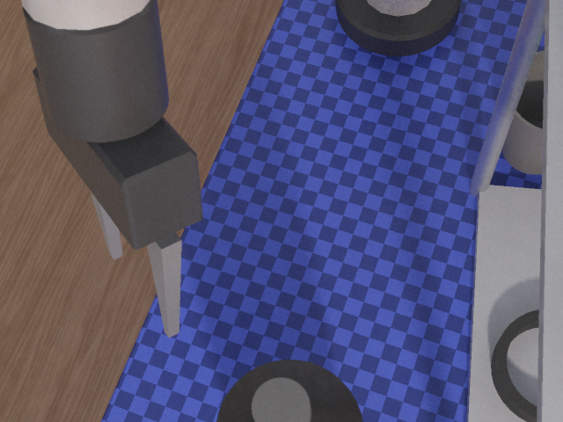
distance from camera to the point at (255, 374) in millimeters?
531 mm
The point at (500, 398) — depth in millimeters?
745 mm
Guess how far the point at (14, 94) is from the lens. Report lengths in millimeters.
1875 mm
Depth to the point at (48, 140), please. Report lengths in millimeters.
1826 mm
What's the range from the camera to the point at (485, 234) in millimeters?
803 mm
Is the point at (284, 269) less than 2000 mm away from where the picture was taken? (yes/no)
yes
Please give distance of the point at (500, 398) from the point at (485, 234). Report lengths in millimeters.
146 mm
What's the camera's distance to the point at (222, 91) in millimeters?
1845 mm
